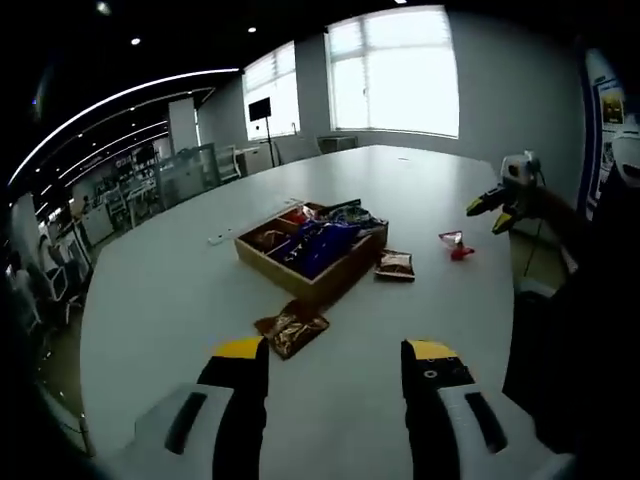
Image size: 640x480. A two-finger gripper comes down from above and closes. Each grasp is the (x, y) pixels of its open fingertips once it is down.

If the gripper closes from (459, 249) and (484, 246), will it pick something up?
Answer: No

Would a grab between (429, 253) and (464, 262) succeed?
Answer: No

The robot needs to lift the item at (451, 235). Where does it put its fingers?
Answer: [[439, 248], [469, 246]]

